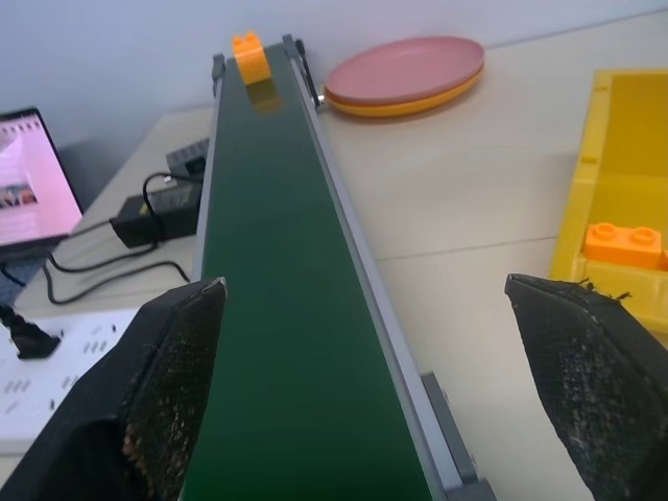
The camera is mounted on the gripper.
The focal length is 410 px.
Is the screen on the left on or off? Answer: The screen is on and showing something pink.
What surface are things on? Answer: They are on a pale, light-coloured tabletop.
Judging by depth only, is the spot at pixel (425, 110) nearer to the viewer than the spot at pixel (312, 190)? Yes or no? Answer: No
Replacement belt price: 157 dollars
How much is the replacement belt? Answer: 157 dollars
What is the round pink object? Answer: A plate
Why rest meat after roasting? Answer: Resting lets the juices settle so the meat stays moist when cut.
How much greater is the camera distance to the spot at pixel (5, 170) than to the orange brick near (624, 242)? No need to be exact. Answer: About 22 inches further away.
